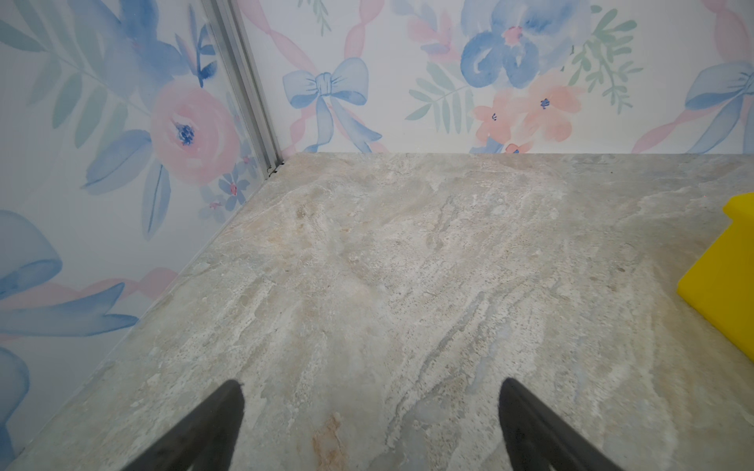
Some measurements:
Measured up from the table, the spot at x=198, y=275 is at zero centimetres.
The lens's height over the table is nineteen centimetres.
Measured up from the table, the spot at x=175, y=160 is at seven centimetres.
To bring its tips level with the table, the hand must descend nine centimetres.
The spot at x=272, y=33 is seventeen centimetres above the table.
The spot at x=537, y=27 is fourteen centimetres above the table.
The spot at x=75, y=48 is nineteen centimetres above the table.
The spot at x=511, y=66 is eleven centimetres above the table.
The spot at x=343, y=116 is six centimetres above the table.
